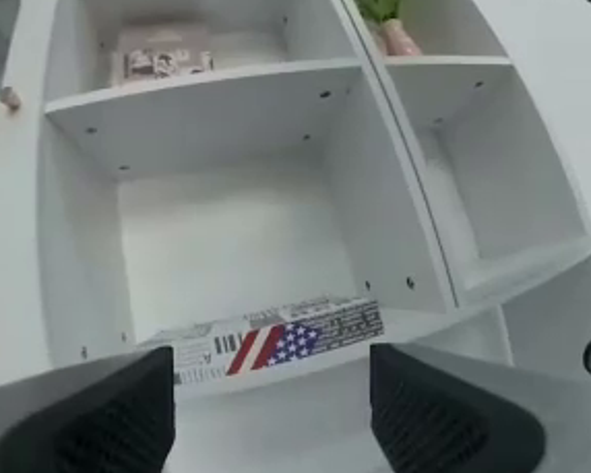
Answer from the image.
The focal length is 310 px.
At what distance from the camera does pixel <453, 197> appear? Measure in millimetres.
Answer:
608
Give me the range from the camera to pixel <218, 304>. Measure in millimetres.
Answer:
498
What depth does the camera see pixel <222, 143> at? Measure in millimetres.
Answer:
459
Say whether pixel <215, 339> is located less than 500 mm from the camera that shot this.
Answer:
Yes
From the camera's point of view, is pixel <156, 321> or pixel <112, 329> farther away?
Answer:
pixel <156, 321>
